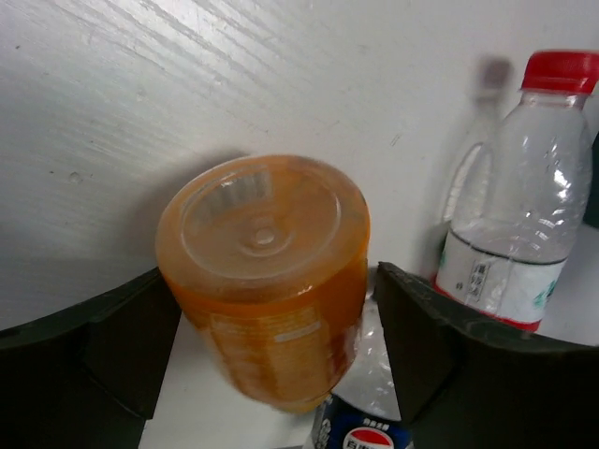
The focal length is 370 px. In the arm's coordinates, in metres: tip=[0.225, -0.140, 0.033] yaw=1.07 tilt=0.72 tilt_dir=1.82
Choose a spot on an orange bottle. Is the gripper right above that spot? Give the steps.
Orange bottle: at (263, 238)
Where the gripper would land: (279, 269)
Offset right in the picture ≈ -0.019 m
Offset up in the picture ≈ 0.028 m
Picture right, in the arm's axes = (cos(yaw), sin(yaw)) = (cos(1.07), sin(1.07)) = (0.480, 0.877)
Picture up, in the arm's axes = (-sin(yaw), cos(yaw)) = (-0.877, 0.480)
Move = offset right · picture right + offset up · picture up = -0.019 · (0.480, 0.877) + 0.028 · (-0.877, 0.480) = (-0.034, -0.003) m
Goal = tip + move = (0.225, -0.140) + (-0.034, -0.003) = (0.191, -0.143) m
Length of the move = √((-0.034)² + (-0.003)²) = 0.034 m
Lined up (within 0.02 m)? 0.034 ≥ 0.02, so no
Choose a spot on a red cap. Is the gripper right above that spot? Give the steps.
Red cap: at (558, 70)
Where the gripper would land: (279, 269)
Offset right in the picture ≈ 0.141 m
Offset up in the picture ≈ 0.074 m
Picture right, in the arm's axes = (cos(yaw), sin(yaw)) = (cos(1.07), sin(1.07)) = (0.480, 0.877)
Picture up, in the arm's axes = (-sin(yaw), cos(yaw)) = (-0.877, 0.480)
Move = offset right · picture right + offset up · picture up = 0.141 · (0.480, 0.877) + 0.074 · (-0.877, 0.480) = (0.003, 0.159) m
Goal = tip + move = (0.225, -0.140) + (0.003, 0.159) = (0.228, 0.019) m
Length of the move = √(0.003² + 0.159²) = 0.159 m
Lined up (within 0.02 m)? 0.159 ≥ 0.02, so no
